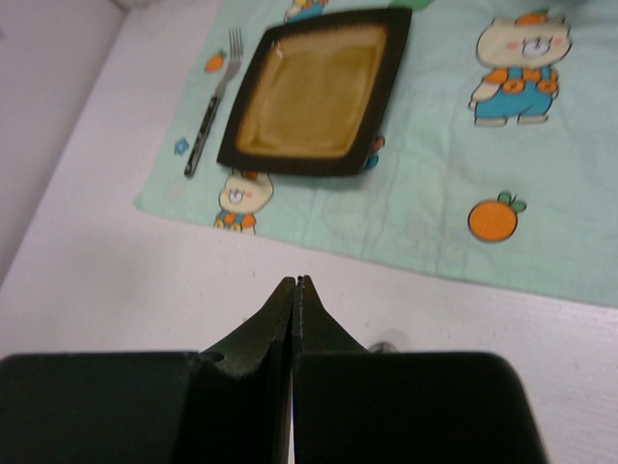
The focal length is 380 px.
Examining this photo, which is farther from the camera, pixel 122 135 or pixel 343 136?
pixel 122 135

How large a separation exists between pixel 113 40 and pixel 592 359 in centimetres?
90.6

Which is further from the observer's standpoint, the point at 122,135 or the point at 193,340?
the point at 122,135

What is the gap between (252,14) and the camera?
540 mm

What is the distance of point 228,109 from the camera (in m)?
0.495

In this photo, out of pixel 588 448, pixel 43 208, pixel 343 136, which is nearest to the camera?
pixel 588 448

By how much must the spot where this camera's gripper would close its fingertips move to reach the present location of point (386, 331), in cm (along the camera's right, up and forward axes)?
(6.7, -5.9, 16.0)

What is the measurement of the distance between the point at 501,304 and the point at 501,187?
0.299 feet

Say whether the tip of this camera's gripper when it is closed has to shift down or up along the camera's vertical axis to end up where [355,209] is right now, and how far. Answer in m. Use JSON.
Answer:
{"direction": "up", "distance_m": 0.043}

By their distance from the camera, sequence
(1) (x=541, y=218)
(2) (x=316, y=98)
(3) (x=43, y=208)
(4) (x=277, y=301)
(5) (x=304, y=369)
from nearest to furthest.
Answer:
(5) (x=304, y=369), (4) (x=277, y=301), (1) (x=541, y=218), (2) (x=316, y=98), (3) (x=43, y=208)

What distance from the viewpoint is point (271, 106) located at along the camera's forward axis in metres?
0.448

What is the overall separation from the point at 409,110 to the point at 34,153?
2.210 ft

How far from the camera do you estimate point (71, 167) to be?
65.7cm

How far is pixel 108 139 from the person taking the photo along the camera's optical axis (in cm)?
62.6

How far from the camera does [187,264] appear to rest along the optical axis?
444 millimetres

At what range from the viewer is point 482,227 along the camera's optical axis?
29.6 cm

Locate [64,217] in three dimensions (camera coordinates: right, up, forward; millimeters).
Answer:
(-403, 29, 617)

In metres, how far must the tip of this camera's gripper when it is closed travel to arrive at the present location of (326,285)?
0.202

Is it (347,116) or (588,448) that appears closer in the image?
(588,448)

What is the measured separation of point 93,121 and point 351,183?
0.548m

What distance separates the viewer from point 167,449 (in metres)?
0.029

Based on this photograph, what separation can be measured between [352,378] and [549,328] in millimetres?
279

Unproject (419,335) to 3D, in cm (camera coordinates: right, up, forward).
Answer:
(8.4, -7.8, 29.5)

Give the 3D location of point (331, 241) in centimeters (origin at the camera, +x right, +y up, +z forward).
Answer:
(1.9, -0.6, 35.9)

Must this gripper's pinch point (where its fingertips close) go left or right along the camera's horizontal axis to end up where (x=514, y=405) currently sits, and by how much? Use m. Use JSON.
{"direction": "right", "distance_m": 0.022}

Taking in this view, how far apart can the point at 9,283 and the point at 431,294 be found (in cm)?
69.3

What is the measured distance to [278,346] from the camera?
8.1 cm
